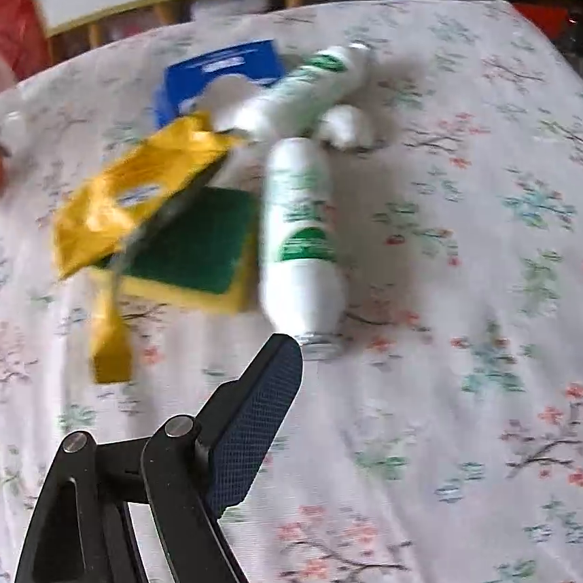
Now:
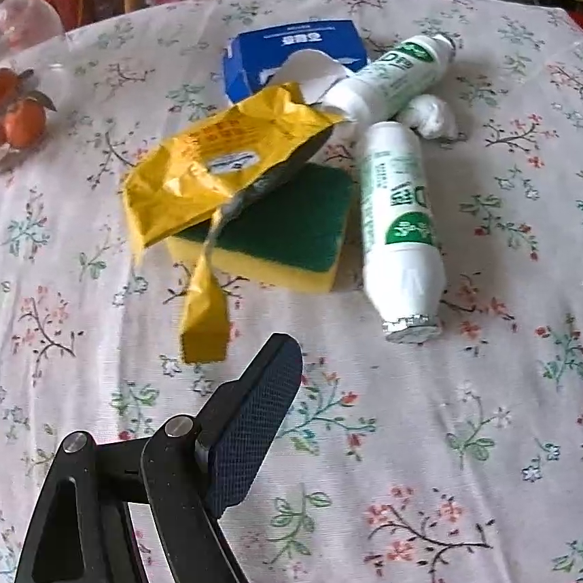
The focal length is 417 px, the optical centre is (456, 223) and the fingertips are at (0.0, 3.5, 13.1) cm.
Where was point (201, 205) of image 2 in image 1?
[109, 238]
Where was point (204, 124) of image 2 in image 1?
[121, 161]
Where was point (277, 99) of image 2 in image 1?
[184, 129]
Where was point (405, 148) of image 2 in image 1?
[305, 163]
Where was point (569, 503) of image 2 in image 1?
[496, 525]
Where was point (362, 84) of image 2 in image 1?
[267, 104]
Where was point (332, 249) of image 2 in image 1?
[230, 271]
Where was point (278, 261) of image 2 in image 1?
[184, 286]
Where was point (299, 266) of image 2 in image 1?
[201, 289]
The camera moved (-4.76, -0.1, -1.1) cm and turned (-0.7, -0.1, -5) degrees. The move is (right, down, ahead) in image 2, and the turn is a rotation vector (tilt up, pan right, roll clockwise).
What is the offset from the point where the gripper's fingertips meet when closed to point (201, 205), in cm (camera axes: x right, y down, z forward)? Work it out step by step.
Match in image 1: (109, 238)
Lens distortion: too large to triangulate
Depth by eye: about 15.1 cm
Right of the camera: about -10.7 cm
Down from the camera: about -0.7 cm
From the fingertips = (right, down, depth) - fingertips = (-10.7, -0.7, 15.1) - (0.0, 3.5, 13.1) = (-10.7, -4.2, 2.0) cm
Between the fingers? no
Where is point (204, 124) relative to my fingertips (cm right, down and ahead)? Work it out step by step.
Match in image 1: (121, 161)
Lens distortion: too large to triangulate
Depth by eye: about 17.8 cm
Right of the camera: about -12.7 cm
Down from the camera: about -4.9 cm
From the fingertips = (right, down, depth) - fingertips = (-12.7, -4.9, 17.8) - (0.0, 3.5, 13.1) = (-12.7, -8.4, 4.7) cm
Between the fingers? no
